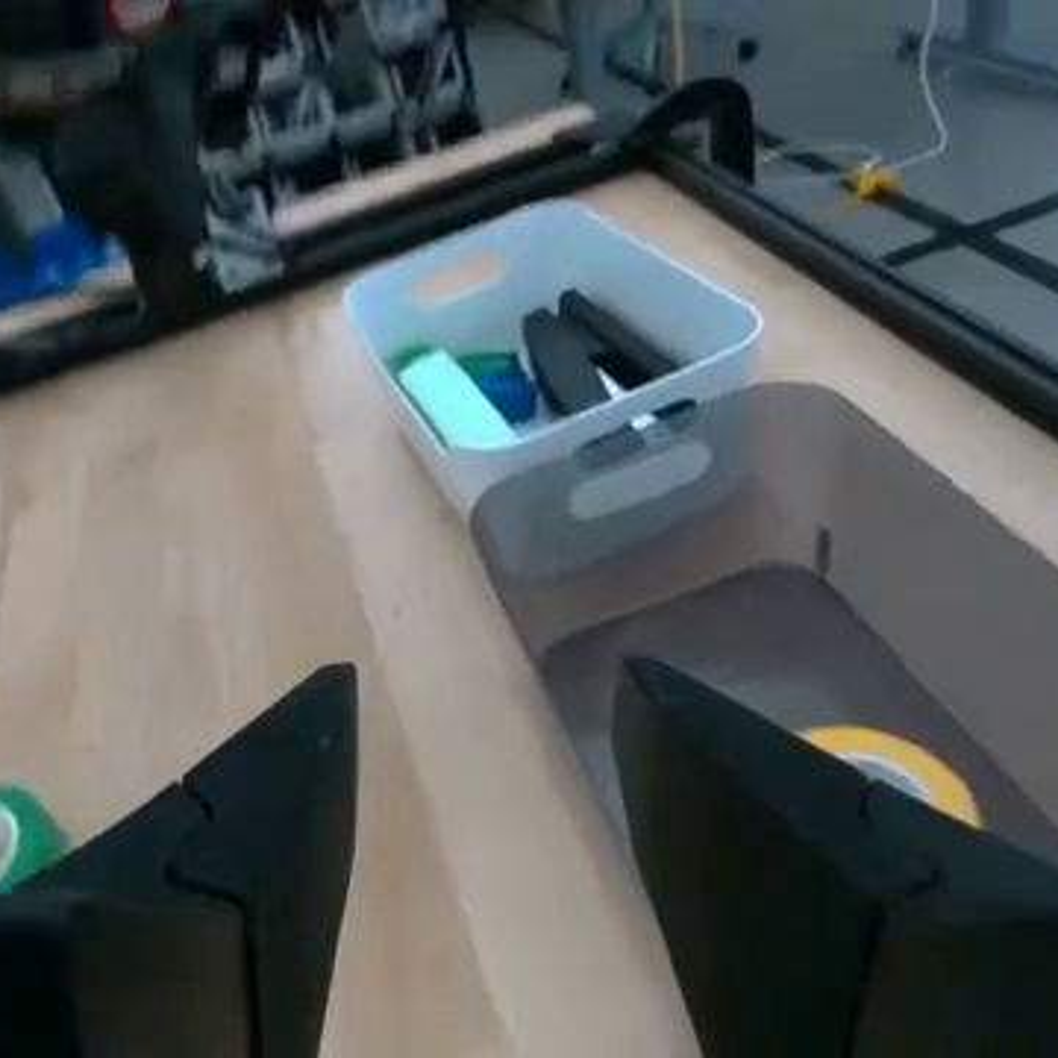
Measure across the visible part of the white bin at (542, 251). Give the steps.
True size ≈ 15.2 cm
Edge pixels: (396, 402), (700, 276)
Size in pixels = √((700 − 396)² + (402 − 276)²) = 329 px
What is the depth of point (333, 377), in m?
0.606
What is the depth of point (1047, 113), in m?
2.566
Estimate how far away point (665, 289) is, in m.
0.446
